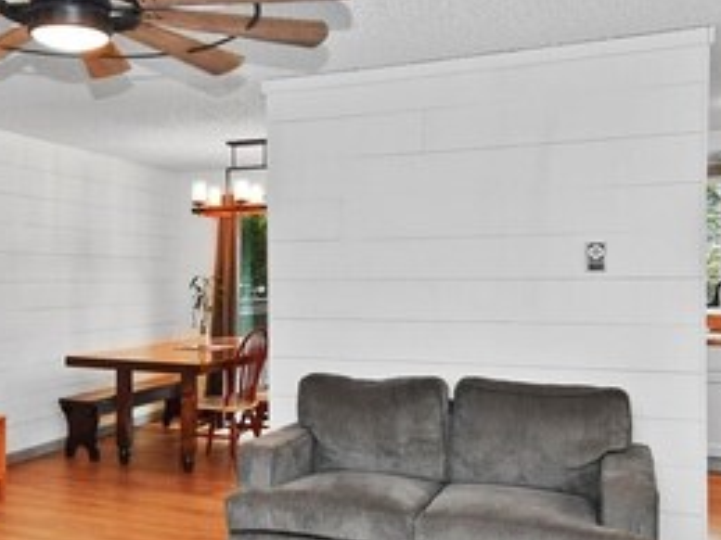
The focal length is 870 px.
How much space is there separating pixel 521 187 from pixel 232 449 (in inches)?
120

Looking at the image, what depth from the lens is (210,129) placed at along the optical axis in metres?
6.02

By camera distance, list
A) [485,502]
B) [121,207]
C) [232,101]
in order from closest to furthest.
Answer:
1. [485,502]
2. [232,101]
3. [121,207]

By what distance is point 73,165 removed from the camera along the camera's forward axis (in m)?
6.71

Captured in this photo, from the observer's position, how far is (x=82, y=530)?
436 cm

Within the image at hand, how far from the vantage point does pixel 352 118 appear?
4549mm

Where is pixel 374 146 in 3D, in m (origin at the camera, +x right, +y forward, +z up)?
(0.04, 4.51, 0.60)

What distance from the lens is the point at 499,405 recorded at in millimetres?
3886

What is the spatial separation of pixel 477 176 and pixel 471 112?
0.30 meters

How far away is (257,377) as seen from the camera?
263 inches

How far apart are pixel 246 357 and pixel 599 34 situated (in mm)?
3393

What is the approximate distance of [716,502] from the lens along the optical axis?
17.7ft

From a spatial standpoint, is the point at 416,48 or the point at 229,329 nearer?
the point at 416,48

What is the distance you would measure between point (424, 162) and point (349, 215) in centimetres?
46

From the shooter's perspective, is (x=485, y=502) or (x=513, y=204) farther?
(x=513, y=204)

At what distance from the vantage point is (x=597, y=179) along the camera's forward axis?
4162mm

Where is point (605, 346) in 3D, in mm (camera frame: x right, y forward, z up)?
(1076, 4135, -363)

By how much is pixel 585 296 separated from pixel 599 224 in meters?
0.33

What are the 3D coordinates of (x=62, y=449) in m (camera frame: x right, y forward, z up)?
(-2.30, 6.37, -1.38)

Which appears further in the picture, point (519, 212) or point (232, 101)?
point (232, 101)

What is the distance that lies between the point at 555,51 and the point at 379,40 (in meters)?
0.81

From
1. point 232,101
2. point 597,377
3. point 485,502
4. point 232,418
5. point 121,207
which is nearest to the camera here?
point 485,502

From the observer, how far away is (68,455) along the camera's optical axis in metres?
6.20
